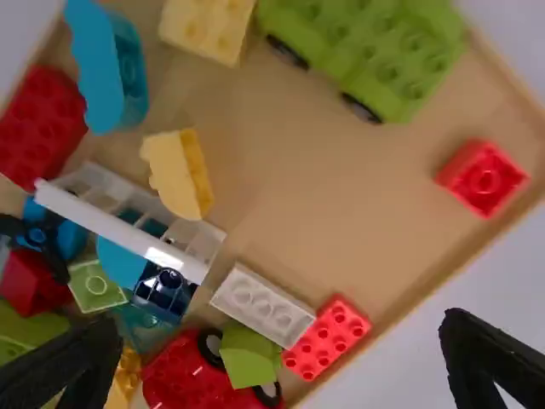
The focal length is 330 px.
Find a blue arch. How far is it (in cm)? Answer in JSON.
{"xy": [109, 67], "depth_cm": 15.6}
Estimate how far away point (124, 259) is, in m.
0.175
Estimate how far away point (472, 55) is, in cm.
17.6
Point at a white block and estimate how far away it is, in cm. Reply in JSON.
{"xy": [263, 304], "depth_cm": 21.0}
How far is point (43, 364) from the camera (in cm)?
6.5
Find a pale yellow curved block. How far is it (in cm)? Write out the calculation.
Location: (180, 172)
Opposite edges: (165, 132), (191, 219)
Size in the image = √((191 − 165)² + (219 − 132)²) = 91 px
Actual size ≈ 4.7 cm
Distance from the camera = focal length × actual size ÷ size in the image = 330 × 4.7 ÷ 91 = 17.0 cm
